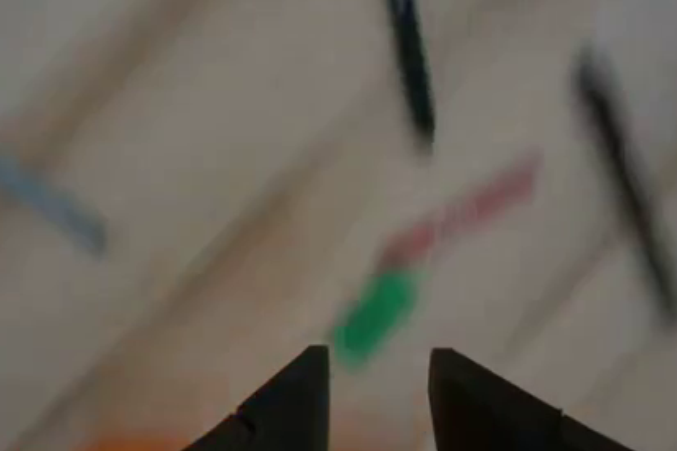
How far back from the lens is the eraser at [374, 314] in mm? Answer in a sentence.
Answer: The range from the camera to the eraser at [374, 314] is 247 mm.
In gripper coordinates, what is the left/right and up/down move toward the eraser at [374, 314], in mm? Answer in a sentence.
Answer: The alignment correction needed for the eraser at [374, 314] in the gripper's frame is 6 mm right and 41 mm down.
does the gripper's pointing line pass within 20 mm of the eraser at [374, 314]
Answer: No.
